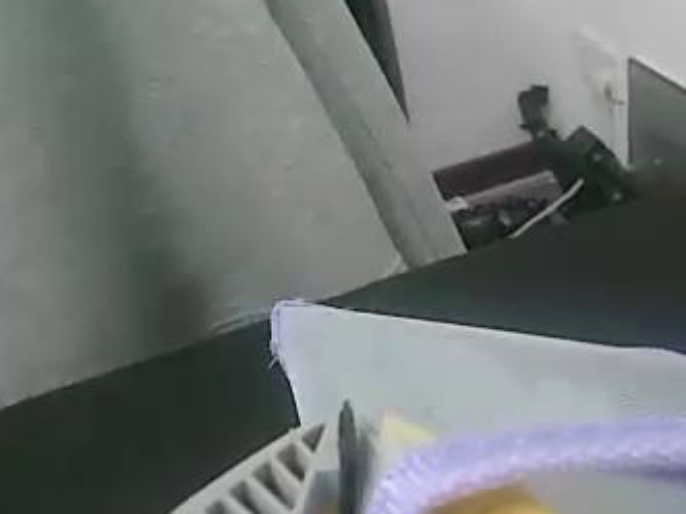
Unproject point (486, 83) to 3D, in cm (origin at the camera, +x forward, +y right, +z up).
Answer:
(178.7, 27.2, 32.9)

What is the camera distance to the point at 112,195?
626 mm

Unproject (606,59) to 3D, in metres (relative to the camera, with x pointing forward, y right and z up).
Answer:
(1.552, 0.439, 0.331)

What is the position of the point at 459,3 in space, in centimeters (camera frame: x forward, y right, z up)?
(170.8, 21.0, 45.8)

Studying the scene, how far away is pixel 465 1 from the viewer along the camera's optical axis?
171.0cm

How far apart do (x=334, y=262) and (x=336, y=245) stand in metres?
0.013

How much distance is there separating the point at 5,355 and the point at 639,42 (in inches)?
43.69

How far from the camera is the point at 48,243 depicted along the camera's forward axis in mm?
606

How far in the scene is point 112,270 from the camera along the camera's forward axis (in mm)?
637

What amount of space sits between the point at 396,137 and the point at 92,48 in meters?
0.222

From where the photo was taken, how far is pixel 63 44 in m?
0.578

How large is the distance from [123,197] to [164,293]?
78 millimetres

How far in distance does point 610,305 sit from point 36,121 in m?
0.351

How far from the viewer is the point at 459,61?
175.1 centimetres

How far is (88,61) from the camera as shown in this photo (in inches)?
23.25

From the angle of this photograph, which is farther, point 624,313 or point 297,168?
point 297,168

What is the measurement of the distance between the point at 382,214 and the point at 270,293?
0.356 feet

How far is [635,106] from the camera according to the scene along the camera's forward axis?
59.94 inches

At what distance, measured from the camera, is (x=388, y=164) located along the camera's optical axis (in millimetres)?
706
